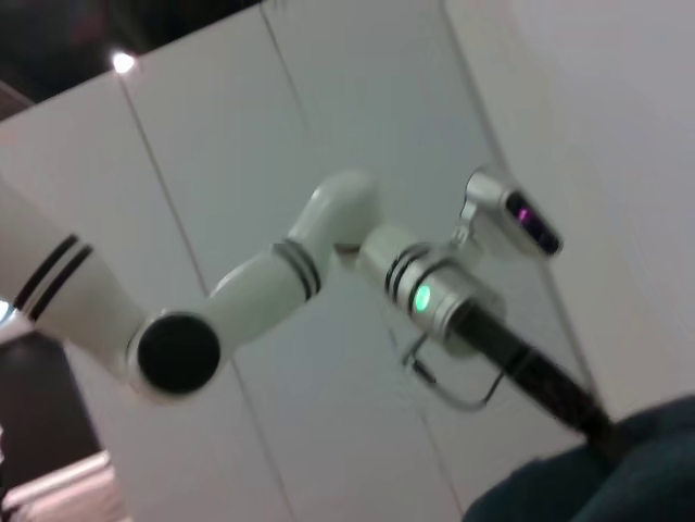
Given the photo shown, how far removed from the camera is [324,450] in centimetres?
153.9

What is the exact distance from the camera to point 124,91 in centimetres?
148.6

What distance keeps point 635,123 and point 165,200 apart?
1049 millimetres

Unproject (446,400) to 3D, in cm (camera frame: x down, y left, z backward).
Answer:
(30.9, -20.7, -148.0)

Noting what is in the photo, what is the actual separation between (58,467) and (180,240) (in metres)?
3.917

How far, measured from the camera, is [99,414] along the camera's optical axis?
1.597 metres

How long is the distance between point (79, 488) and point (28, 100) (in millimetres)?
2652

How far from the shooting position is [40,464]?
4.716 m

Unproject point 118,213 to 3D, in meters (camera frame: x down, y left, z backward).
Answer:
(-0.113, 0.536, -1.503)

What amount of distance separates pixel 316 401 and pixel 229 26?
86.0cm

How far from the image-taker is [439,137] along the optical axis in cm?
138.8

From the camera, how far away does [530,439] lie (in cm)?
146.3

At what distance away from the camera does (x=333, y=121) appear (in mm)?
1418

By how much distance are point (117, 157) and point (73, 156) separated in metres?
0.107

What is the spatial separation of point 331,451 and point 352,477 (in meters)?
0.078

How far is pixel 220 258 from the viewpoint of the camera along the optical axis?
1476 mm

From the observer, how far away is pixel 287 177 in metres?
1.441

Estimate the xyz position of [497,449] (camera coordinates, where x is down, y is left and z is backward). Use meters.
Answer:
(0.417, -0.320, -1.480)
